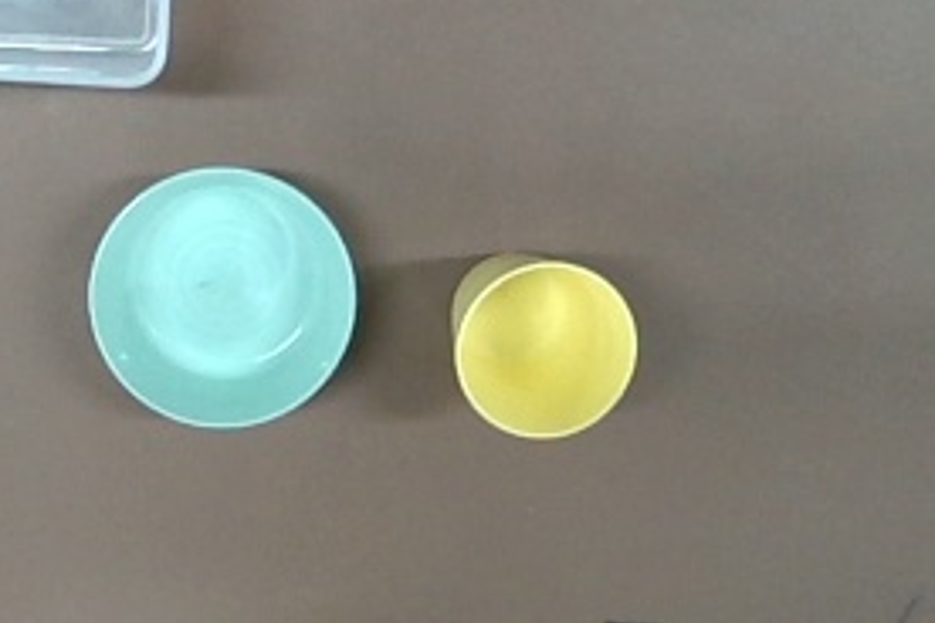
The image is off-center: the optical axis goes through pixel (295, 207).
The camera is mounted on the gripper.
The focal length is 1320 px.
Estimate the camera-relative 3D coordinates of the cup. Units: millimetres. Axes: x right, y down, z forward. (115, 65, 602)
